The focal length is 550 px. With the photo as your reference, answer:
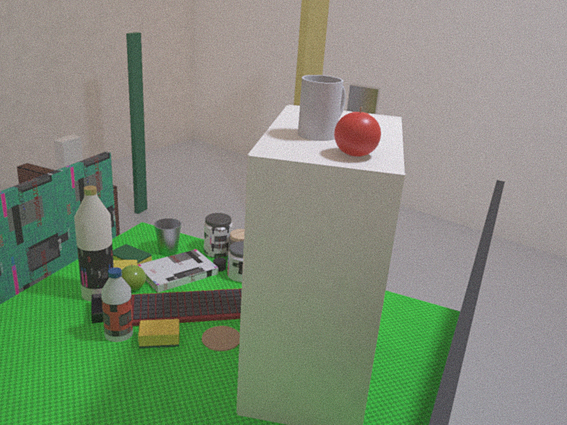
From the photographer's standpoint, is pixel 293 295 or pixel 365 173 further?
pixel 293 295

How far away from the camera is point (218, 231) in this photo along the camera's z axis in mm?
1692

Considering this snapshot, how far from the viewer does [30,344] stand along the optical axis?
1.301 meters

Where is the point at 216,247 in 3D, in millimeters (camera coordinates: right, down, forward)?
(-208, 109, 1715)

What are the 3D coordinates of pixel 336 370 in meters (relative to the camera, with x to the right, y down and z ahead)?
(0.101, 0.302, 1.053)

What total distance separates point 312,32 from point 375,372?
1.937 m

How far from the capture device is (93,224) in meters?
1.385

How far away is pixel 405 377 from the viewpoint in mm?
1286

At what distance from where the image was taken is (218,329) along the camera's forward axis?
1.395 meters

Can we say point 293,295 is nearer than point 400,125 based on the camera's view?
Yes

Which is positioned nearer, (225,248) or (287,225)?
(287,225)

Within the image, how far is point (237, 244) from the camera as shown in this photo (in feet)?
5.336

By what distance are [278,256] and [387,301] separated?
2.280ft

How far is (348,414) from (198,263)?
726 millimetres

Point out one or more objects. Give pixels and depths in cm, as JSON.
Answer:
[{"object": "cap", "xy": [220, 263], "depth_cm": 165.2}, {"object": "sponge", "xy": [131, 254], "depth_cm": 167.1}, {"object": "book", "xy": [178, 270], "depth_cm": 161.0}, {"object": "coaster", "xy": [221, 338], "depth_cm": 136.2}]

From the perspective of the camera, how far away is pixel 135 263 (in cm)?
159.9

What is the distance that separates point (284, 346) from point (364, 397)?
18.6 centimetres

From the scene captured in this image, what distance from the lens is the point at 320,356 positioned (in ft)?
3.434
